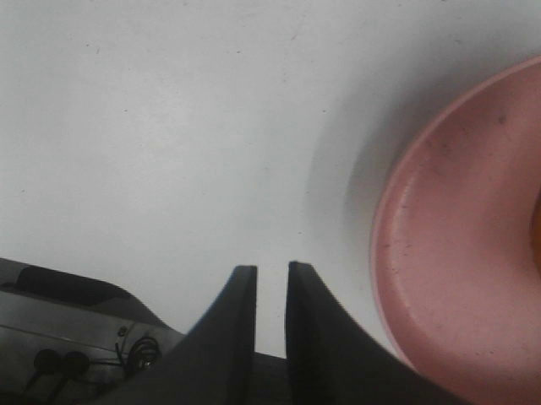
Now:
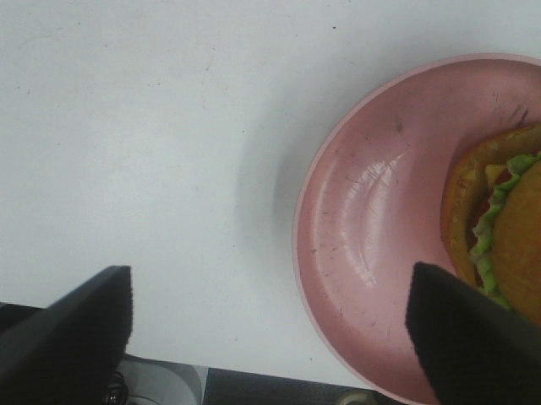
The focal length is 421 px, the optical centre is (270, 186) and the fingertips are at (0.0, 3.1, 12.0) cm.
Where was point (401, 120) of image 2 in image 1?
[506, 110]
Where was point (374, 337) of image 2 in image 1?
[439, 340]
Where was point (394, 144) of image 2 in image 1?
[492, 137]
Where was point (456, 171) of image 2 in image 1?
out of view
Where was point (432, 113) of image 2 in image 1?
out of view
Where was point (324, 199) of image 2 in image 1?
[406, 192]
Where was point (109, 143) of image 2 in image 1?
[179, 114]
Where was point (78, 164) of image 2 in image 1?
[144, 133]
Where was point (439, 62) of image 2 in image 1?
out of view
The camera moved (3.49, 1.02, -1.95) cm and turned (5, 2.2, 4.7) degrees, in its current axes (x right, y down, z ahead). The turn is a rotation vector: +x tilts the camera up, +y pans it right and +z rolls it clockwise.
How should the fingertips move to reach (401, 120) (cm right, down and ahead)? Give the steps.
Match in image 1: (506, 110)
Lens distortion: small
With the camera's turn undone = (506, 110) rotated by (-5, -2.2, -4.7) degrees = (477, 131)
Shift in x = 477 − 401 = 76 px
Pixels from centre = 477 − 270 = 207 px
Depth = (focal length × move right − pixels from centre × move ahead) ÷ shift = (421 × 3.49 − 207 × (-1.95)) ÷ 76 = (1469.29 − (-403.65)) ÷ 76 = 1872.94 ÷ 76 = 24.6 cm
Right of the camera = (x − centre x) × depth ÷ focal length = (401 − 270) × 24.6 ÷ 421 = 7.7 cm
Down from the camera = (y − centre y) × depth ÷ focal length = (120 − 186) × 24.6 ÷ 421 = -3.9 cm
Offset = (right, down, depth) − fingertips = (7.7, -3.9, 24.6) − (0.0, 3.1, 12.0) = (7.7, -7.0, 12.6) cm
Between the fingers? no
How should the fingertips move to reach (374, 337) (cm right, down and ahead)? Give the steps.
Match in image 1: (439, 340)
Lens distortion: small
With the camera's turn undone = (439, 340) rotated by (-5, -2.2, -4.7) degrees = (440, 366)
Shift in x = 440 − 374 = 66 px
Pixels from centre = 440 − 270 = 170 px
Depth = (focal length × move right − pixels from centre × move ahead) ÷ shift = (421 × 3.49 − 170 × (-1.95)) ÷ 66 = (1469.29 − (-331.5)) ÷ 66 = 1800.79 ÷ 66 = 27.3 cm
Right of the camera = (x − centre x) × depth ÷ focal length = (374 − 270) × 27.3 ÷ 421 = 6.7 cm
Down from the camera = (y − centre y) × depth ÷ focal length = (337 − 186) × 27.3 ÷ 421 = 9.8 cm
Offset = (right, down, depth) − fingertips = (6.7, 9.8, 27.3) − (0.0, 3.1, 12.0) = (6.7, 6.7, 15.3) cm
Between the fingers? no
